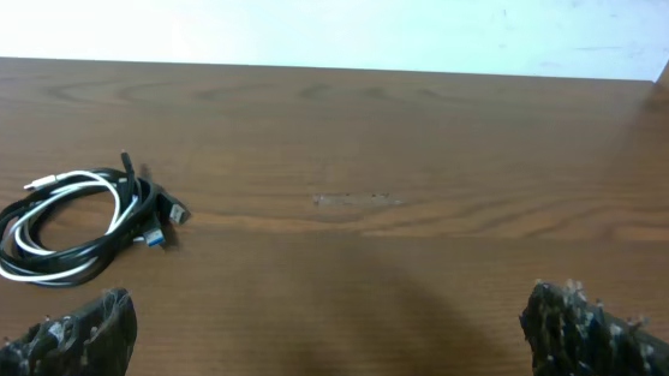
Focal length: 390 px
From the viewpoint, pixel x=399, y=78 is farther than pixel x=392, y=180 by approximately 18.8 centimeters.
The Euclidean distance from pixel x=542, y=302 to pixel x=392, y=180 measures 30.4 centimeters.
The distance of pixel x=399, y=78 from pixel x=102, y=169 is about 41.3 centimeters.
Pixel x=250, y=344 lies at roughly 25.0 centimeters from the camera.
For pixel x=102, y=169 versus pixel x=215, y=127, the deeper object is pixel x=215, y=127.
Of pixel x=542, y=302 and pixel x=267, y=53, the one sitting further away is pixel x=267, y=53.
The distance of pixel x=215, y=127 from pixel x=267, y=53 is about 19.2 centimeters.
